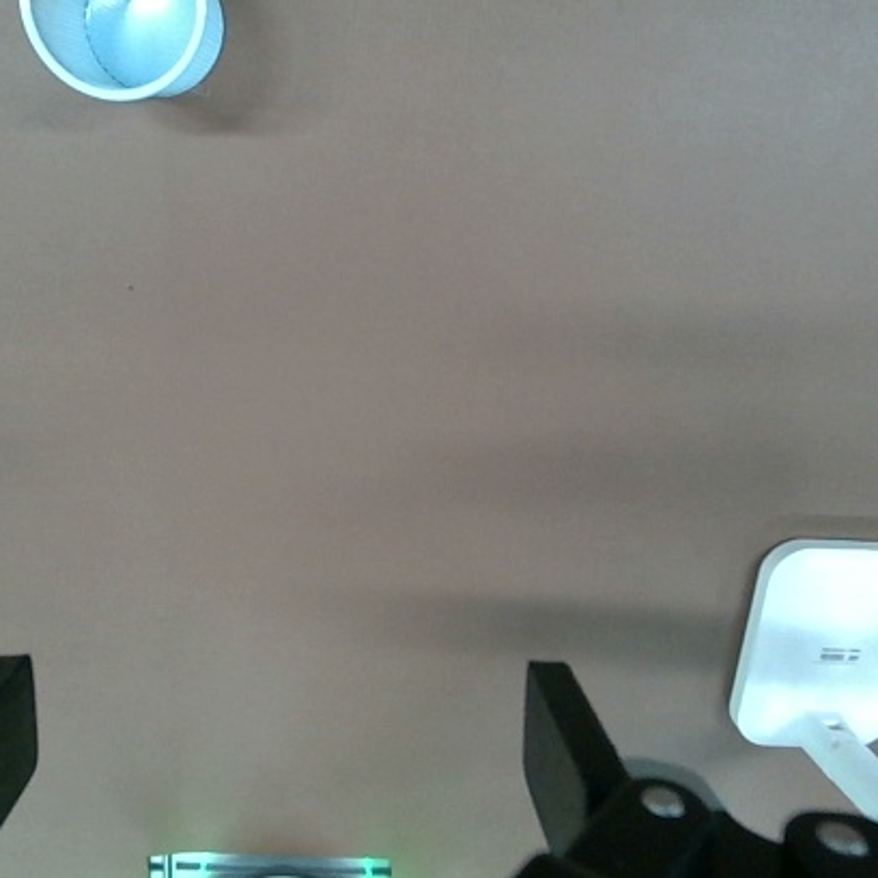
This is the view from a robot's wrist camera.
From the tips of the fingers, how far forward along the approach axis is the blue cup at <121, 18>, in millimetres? approximately 345 millimetres
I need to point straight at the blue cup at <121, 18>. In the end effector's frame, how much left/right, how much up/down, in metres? left 0.12 metres / up 0.23 metres
